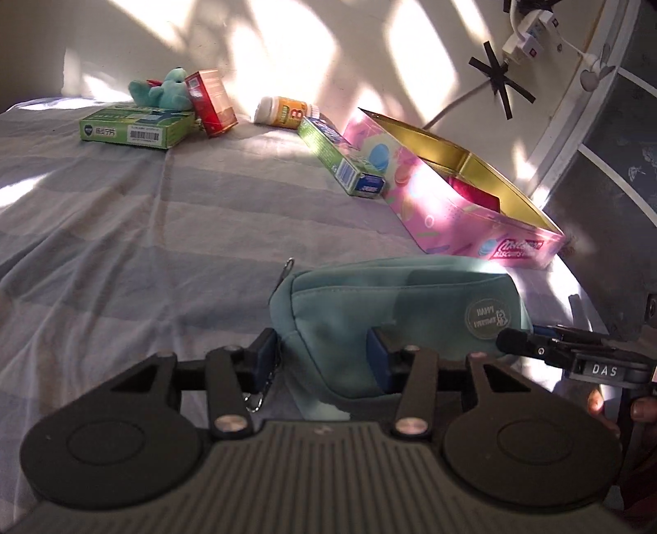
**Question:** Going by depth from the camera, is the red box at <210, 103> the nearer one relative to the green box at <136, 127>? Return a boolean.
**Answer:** false

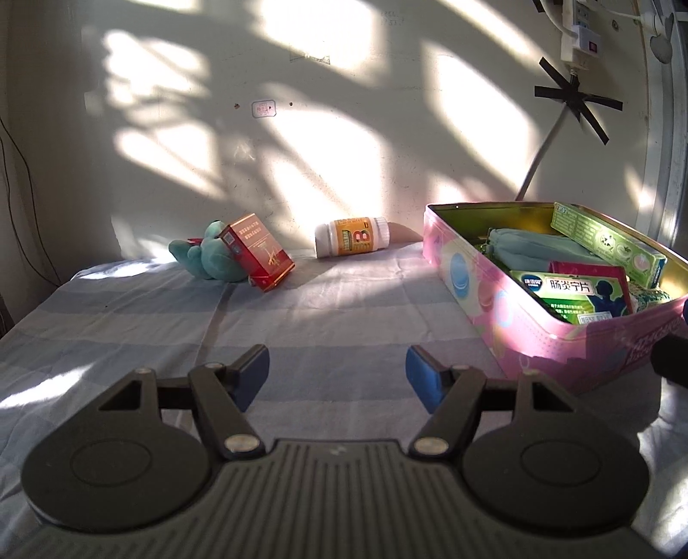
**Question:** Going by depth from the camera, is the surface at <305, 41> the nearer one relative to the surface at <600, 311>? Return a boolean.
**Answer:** false

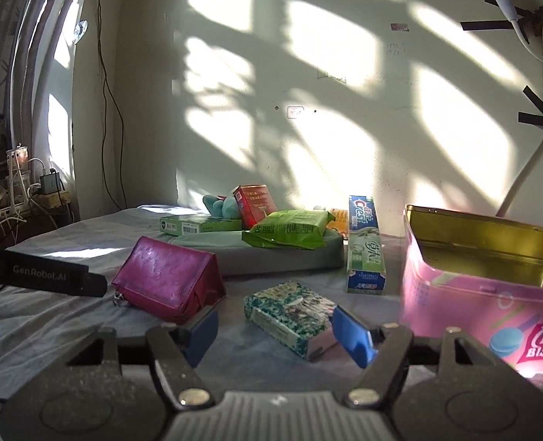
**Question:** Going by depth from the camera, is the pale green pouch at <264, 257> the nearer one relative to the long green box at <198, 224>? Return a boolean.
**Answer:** true

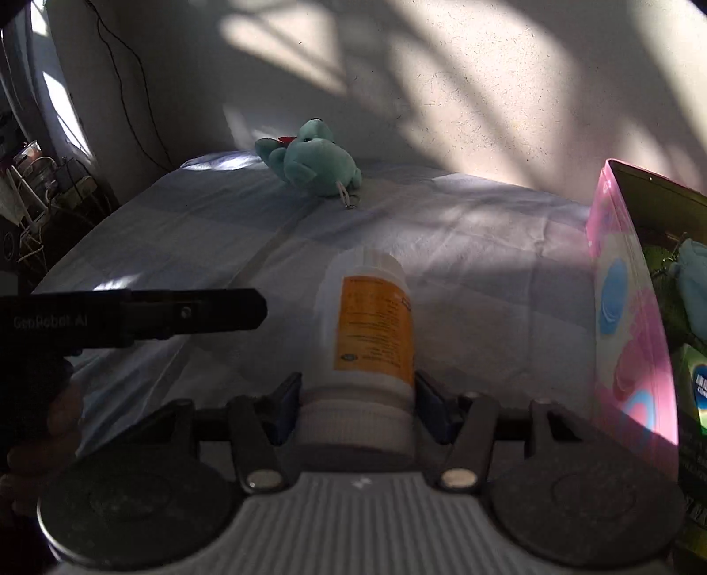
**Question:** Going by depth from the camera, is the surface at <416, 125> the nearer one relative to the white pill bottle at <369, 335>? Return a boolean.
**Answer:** false

